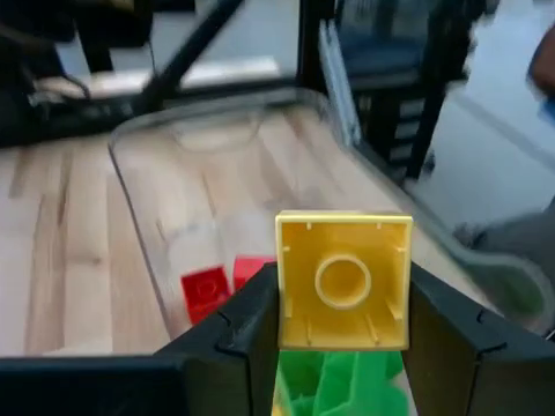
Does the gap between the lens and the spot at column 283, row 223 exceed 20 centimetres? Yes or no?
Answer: no
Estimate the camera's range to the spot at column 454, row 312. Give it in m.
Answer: about 0.071 metres
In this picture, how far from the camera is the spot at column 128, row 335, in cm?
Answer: about 26.4 centimetres
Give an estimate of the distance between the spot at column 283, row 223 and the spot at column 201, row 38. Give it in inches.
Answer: about 15.9 inches
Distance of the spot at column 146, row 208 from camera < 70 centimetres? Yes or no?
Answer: yes
